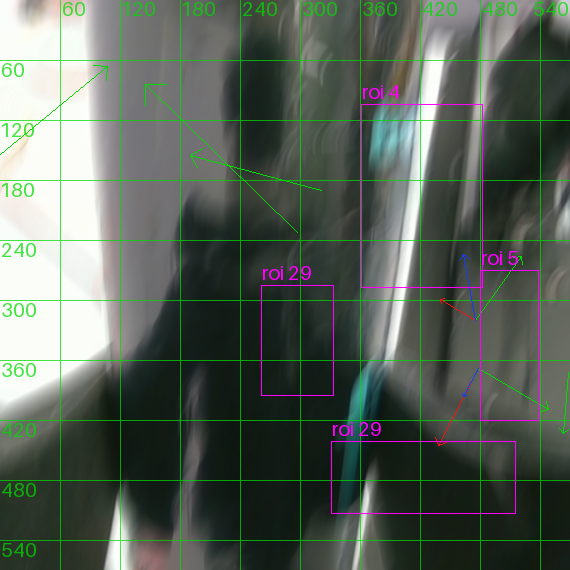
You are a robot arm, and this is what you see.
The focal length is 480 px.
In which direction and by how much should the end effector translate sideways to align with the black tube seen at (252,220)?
right: 0.1 cm

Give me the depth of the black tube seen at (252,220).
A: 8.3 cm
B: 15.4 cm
A

